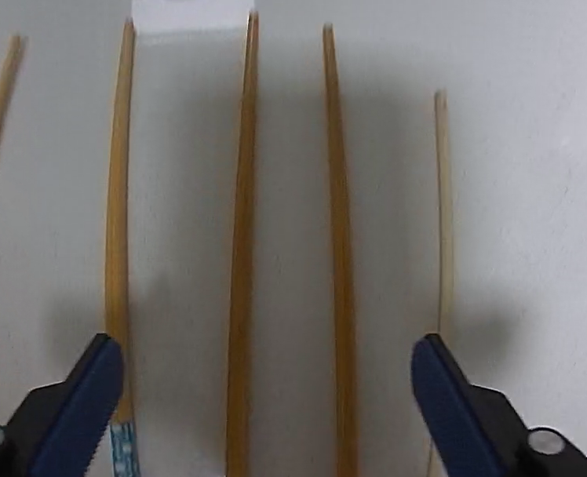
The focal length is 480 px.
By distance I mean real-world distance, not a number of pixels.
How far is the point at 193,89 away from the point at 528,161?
0.456 ft

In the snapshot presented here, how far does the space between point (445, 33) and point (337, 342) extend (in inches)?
5.54

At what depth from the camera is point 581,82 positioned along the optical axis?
0.635ft

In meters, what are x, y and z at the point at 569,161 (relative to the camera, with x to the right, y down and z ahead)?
(0.119, -0.032, 0.183)

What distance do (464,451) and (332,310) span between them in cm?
8.5

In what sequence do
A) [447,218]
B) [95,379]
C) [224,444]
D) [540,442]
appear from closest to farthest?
1. [540,442]
2. [95,379]
3. [224,444]
4. [447,218]

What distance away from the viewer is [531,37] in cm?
19.8

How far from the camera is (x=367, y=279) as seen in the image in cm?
16.7

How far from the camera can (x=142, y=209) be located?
0.169m

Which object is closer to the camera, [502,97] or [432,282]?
[432,282]

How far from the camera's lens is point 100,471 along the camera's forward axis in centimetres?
14.5

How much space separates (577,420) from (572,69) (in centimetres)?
15.8

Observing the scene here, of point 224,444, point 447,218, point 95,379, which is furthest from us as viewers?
point 447,218

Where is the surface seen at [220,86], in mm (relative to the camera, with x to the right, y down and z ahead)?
(-28, -59, 182)

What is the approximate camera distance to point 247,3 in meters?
0.193

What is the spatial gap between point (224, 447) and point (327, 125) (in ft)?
0.399

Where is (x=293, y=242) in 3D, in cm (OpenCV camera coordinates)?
(0.0, 0.1, 16.9)

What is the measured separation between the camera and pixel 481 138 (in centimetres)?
18.2

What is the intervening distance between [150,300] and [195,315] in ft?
0.056

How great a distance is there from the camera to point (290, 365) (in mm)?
158

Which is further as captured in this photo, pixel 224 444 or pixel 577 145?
pixel 577 145

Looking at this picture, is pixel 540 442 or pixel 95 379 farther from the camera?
pixel 95 379

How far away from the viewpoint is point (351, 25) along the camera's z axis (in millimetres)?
193
